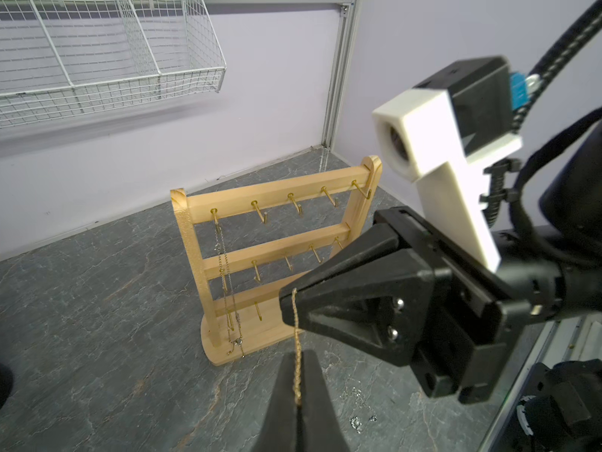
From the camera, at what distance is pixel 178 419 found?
0.344 metres

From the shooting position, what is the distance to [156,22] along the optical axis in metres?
0.465

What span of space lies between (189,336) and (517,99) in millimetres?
471

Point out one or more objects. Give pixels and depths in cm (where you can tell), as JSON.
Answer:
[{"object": "thin chain", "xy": [223, 274]}, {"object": "jewelry display stand", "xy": [273, 195], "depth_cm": 26.7}, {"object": "necklace", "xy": [297, 333]}]

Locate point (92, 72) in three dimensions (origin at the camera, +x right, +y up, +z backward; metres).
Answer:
(-0.376, 0.260, -0.442)

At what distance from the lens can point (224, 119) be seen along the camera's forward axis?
657 mm

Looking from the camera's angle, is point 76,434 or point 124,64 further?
point 124,64

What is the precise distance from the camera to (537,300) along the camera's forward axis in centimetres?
13.7

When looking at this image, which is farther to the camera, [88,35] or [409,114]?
[88,35]

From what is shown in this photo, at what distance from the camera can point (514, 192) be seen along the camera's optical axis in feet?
0.434

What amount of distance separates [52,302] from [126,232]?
171 millimetres

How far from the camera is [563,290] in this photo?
0.451 feet

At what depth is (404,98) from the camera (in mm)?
110

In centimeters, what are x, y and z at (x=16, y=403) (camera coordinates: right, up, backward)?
(-38.7, -22.6, -33.5)

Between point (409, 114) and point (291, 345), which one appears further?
point (291, 345)

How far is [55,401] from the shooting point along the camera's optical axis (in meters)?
0.342

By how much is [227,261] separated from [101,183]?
0.452m

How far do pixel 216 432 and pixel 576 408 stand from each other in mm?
427
